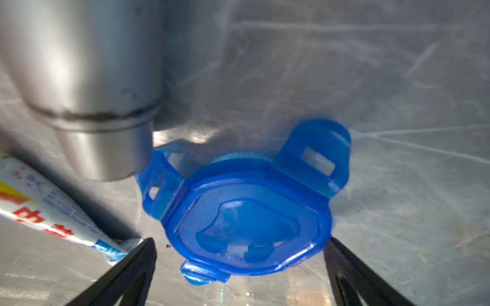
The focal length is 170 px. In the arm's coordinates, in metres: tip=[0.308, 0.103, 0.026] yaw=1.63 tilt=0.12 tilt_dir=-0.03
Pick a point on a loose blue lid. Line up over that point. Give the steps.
Loose blue lid: at (247, 225)
Where the gripper would land: (240, 240)
Offset right in the image ≈ 0.003 m
Offset up in the image ≈ 0.012 m
Image right, in the arm's axes = (cos(yaw), sin(yaw)) = (cos(1.63), sin(1.63)) = (-0.059, 0.998)
Image up, in the arm's axes = (-sin(yaw), cos(yaw)) = (-0.998, -0.059)
Move = offset right × image right + offset up × image up = 0.003 × (-0.059, 0.998) + 0.012 × (-0.998, -0.059) = (-0.012, 0.002) m
Target = tip + move = (0.308, 0.103) + (-0.012, 0.002) = (0.296, 0.105) m
Distance to move = √((-0.012)² + 0.002²) = 0.012 m
Lined up to begin with (within 0.02 m)? 0.012 < 0.02, so yes
